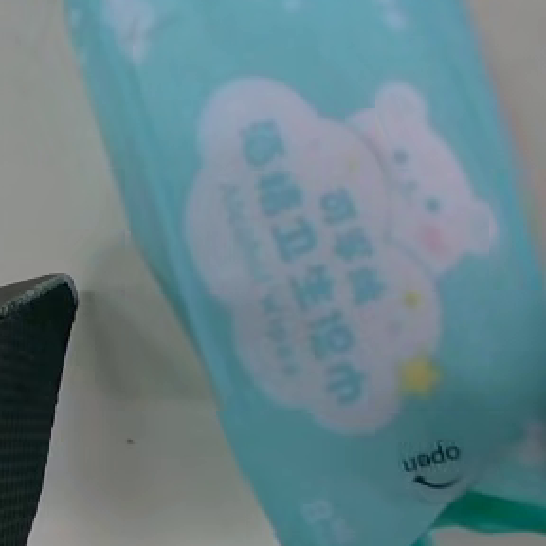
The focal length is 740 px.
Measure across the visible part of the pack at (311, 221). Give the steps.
Actual span: about 4.6 cm
Endpoints: (154, 274), (512, 154)
Span in pixels = sqrt((512 - 154)^2 + (274 - 154)^2) = 378 px
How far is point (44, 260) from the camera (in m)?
0.103
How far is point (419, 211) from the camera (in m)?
0.081
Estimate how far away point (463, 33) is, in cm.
8.9
